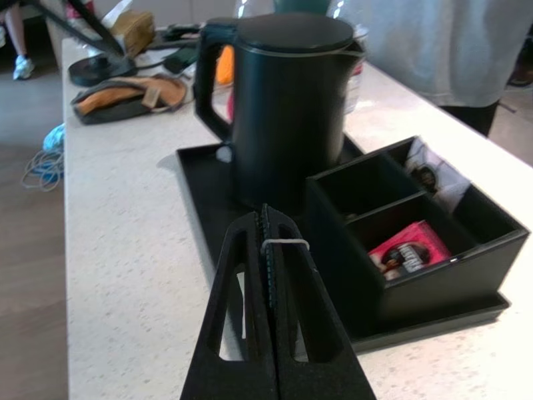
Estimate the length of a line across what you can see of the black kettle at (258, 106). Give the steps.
Physical size ≈ 18.3 cm
Endpoints: (195, 97), (343, 119)
Apparent size = √((343 - 195)² + (119 - 97)²) = 150 px
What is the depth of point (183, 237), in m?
0.493
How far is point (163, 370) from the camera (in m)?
0.365
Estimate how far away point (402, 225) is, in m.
0.414
